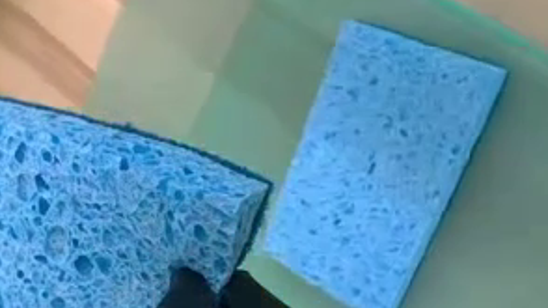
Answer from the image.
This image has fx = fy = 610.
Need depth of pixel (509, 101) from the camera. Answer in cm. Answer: 22.8
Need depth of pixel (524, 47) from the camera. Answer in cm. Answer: 22.5
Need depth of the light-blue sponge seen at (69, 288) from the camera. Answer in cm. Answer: 11.8
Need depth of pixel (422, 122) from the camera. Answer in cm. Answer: 22.9
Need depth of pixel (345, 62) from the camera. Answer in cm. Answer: 24.3
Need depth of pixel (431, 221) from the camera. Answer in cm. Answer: 23.1
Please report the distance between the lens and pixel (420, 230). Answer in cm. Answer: 23.2
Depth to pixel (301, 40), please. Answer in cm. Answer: 27.4
